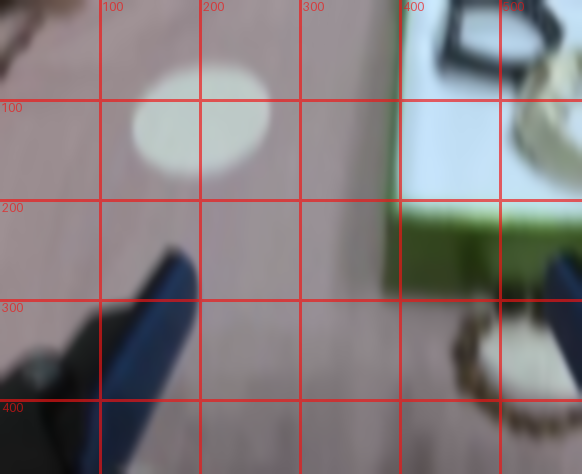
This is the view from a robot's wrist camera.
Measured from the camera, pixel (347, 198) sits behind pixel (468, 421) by 49 millimeters.
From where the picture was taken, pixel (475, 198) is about 240 millimeters away.
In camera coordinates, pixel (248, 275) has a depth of 238 millimeters.
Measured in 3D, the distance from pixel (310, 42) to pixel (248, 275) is 139 millimeters.
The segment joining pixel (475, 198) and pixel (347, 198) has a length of 58 millimeters.
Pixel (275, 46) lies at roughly 295 millimeters from the camera.
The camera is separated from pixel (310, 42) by 295 millimeters.
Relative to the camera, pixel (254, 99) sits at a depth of 280 millimeters.
